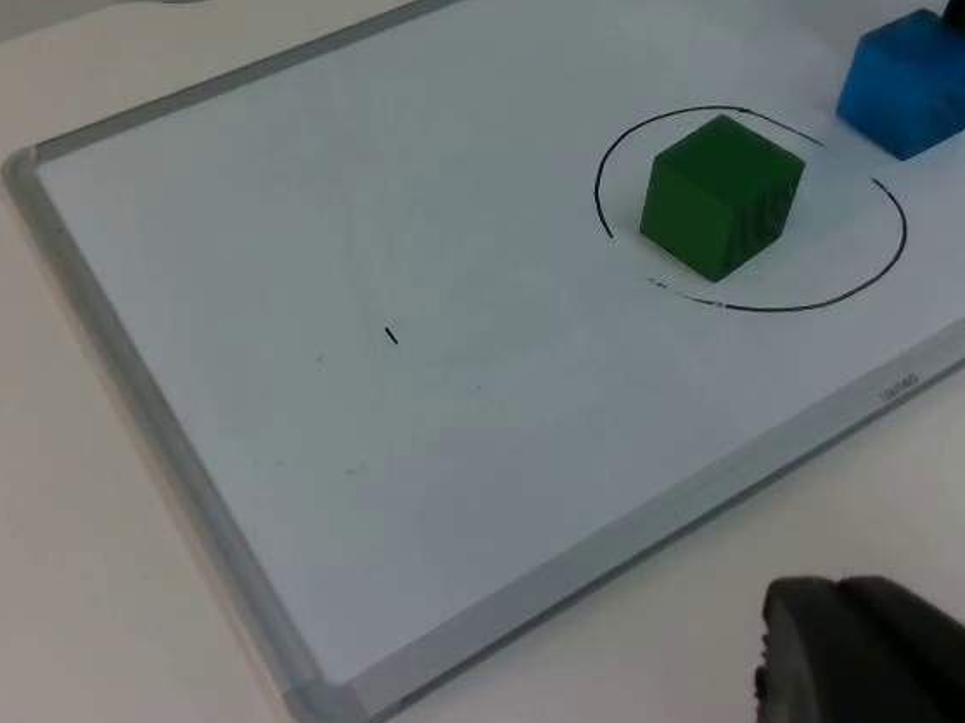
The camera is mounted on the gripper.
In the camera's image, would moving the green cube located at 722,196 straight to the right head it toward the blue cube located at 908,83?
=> Yes
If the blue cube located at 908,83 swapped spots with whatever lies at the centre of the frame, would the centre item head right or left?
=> Right
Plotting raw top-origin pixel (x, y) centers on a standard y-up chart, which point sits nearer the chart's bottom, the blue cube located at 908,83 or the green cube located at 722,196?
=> The blue cube
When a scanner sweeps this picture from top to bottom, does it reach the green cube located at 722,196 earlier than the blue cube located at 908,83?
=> No
